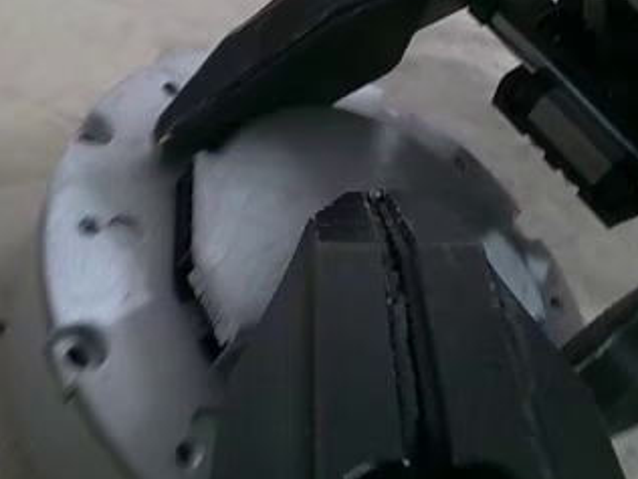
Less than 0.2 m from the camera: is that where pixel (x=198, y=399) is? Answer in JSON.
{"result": true}
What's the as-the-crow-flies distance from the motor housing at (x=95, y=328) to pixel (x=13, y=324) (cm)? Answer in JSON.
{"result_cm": 1.9}
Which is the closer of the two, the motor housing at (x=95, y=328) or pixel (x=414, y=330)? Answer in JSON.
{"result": "pixel (x=414, y=330)"}
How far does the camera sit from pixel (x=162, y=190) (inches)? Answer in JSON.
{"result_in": 4.6}
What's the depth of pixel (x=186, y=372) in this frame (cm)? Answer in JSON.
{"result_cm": 10.4}
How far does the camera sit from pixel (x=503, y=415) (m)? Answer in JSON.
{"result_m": 0.062}
